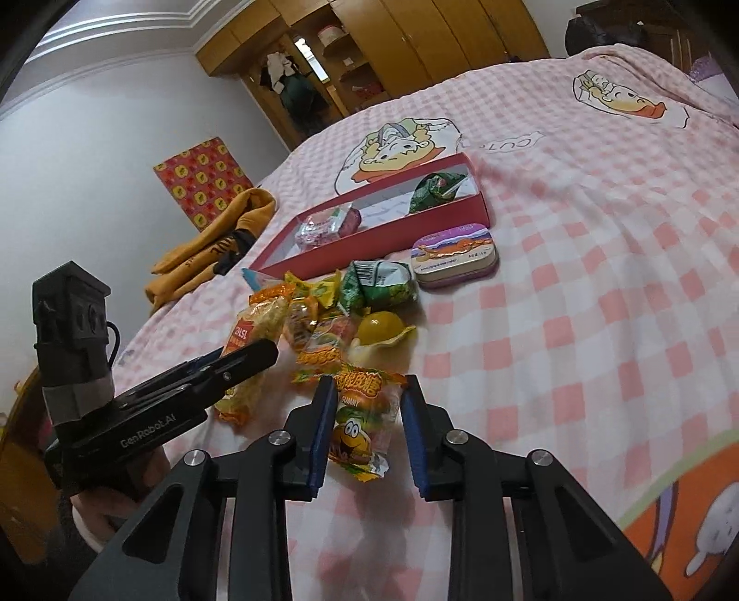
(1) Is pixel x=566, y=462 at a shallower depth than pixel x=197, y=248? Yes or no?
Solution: yes
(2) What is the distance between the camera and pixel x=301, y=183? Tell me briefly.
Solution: 63.2 centimeters.
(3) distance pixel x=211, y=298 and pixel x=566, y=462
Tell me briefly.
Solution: My estimate is 48.3 centimeters.
